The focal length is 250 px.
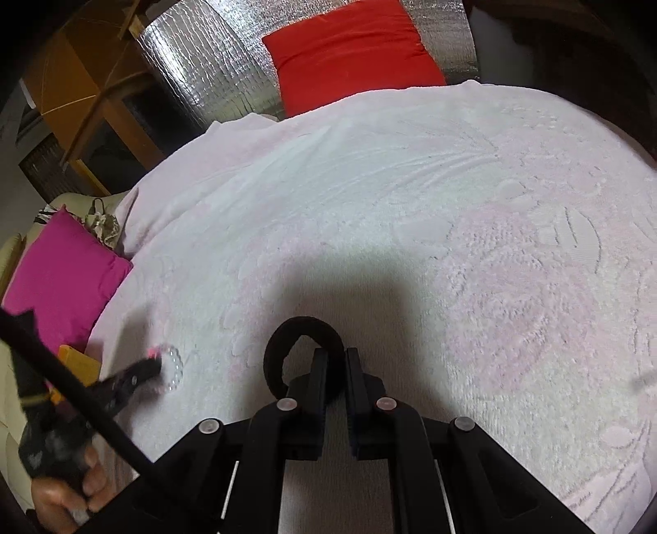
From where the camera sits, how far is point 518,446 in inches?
2.93

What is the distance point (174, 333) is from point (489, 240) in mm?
271

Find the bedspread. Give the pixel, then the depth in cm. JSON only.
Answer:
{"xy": [452, 247], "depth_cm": 14.2}

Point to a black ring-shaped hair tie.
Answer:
(288,333)

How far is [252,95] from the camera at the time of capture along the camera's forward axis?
63.4 cm

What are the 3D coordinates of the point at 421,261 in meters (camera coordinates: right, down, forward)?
(0.053, -0.017, 0.145)

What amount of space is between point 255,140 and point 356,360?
1.413 feet

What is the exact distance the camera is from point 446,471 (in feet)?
0.18

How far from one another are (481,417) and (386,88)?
605mm

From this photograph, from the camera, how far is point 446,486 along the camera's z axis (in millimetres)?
52

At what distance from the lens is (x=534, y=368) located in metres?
0.09

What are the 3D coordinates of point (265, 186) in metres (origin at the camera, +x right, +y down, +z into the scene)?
(-0.082, -0.126, 0.283)

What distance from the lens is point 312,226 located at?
0.20m

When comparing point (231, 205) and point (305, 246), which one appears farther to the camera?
point (231, 205)

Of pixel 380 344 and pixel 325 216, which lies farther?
pixel 325 216

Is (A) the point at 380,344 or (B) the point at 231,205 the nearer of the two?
(A) the point at 380,344

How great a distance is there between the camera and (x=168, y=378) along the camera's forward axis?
0.603 feet

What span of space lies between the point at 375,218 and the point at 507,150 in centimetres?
15.9

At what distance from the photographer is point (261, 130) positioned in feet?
1.28
